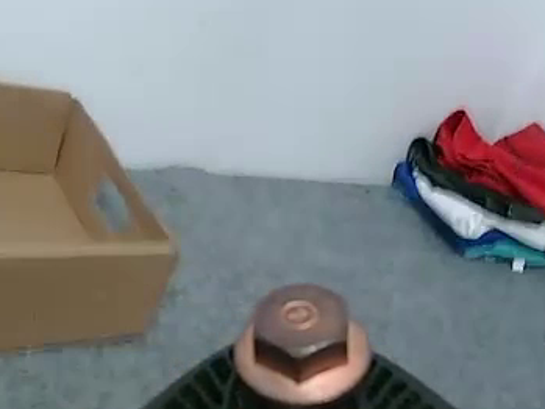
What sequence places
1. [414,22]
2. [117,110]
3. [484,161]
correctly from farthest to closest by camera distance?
1. [484,161]
2. [414,22]
3. [117,110]

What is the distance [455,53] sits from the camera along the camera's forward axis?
75.3 cm

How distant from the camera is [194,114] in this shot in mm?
627

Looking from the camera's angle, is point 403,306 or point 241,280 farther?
point 403,306

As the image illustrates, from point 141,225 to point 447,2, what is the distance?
0.42m

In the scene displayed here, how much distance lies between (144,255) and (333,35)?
1.151ft

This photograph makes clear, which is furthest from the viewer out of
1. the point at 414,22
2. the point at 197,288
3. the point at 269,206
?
the point at 414,22

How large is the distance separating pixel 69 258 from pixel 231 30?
30.8cm

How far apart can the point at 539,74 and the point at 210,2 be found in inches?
17.73

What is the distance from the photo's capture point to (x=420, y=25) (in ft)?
2.31

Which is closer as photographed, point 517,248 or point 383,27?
point 383,27

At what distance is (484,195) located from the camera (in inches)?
28.59

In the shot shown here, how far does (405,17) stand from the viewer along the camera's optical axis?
68.9 centimetres

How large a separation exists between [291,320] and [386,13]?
59.9 cm

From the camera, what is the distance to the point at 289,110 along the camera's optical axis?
0.68m

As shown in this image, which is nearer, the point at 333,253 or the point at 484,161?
the point at 333,253

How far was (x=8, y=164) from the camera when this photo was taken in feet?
1.68

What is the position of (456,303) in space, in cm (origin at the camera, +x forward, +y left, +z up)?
(60.9, -16.3, -8.8)

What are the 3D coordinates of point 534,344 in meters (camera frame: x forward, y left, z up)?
(0.595, -0.229, -0.122)

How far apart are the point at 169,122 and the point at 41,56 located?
0.12m

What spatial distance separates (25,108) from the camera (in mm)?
497

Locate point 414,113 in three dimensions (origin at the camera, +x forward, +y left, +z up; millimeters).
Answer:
(772, -157, 101)

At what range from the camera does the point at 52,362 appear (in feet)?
1.26
